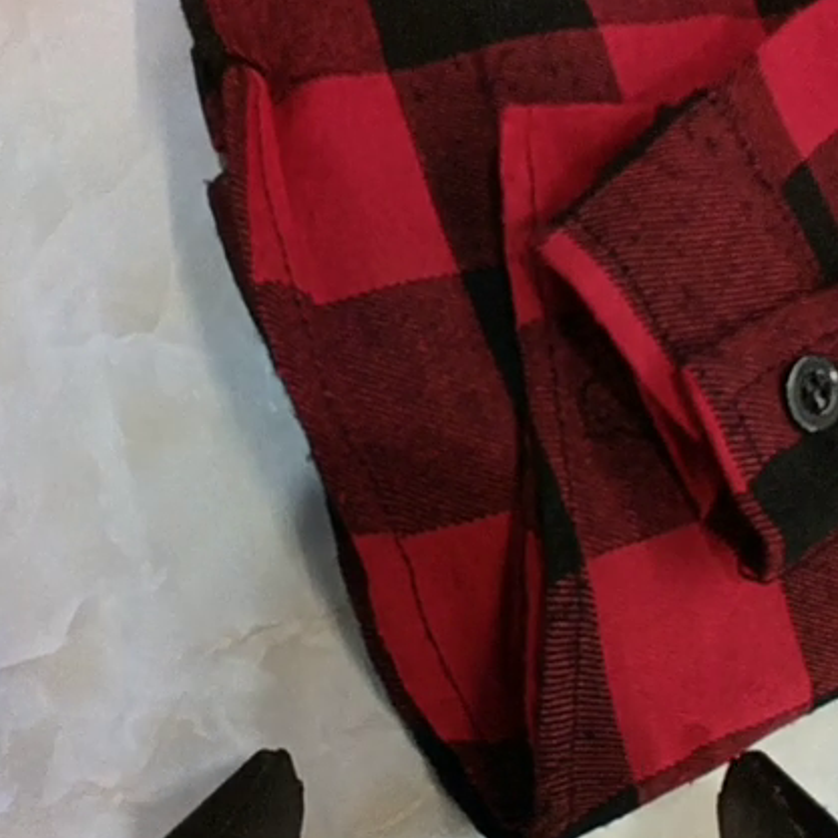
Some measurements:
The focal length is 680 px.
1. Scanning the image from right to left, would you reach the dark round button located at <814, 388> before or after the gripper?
Before
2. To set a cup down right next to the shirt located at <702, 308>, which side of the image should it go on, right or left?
Right
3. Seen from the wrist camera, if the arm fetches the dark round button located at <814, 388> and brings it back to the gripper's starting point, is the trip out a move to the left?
No
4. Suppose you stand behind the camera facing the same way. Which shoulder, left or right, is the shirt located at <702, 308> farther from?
Left
